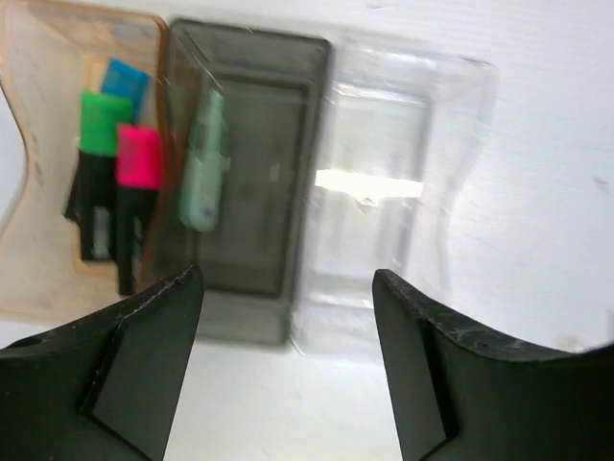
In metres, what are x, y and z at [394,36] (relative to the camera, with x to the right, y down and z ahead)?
(0.061, -0.126, 0.240)

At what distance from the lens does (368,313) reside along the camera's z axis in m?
0.27

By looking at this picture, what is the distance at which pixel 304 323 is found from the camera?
0.27 metres

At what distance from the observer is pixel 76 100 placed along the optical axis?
0.24 metres

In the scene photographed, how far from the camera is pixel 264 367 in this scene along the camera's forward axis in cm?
27.1

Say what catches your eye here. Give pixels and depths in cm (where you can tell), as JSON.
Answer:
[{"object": "amber bin", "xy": [38, 144], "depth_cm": 24.5}, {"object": "clear bin", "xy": [403, 163]}, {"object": "dark grey bin", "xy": [260, 144], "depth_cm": 24.8}]

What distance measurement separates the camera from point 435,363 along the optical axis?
8.1cm

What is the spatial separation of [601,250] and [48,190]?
383mm

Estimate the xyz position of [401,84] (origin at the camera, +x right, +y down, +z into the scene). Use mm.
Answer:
(66, -97, 244)

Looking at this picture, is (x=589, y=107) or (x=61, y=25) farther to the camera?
(x=589, y=107)

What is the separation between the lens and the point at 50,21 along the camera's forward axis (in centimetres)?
19.4

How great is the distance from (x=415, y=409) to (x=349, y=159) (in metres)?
0.18

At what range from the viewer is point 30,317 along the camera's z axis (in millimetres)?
263

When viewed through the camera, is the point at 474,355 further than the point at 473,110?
No

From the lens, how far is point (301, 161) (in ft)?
0.82

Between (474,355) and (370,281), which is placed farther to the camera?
(370,281)

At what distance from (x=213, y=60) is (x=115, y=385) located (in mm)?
199

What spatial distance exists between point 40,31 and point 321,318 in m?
0.24
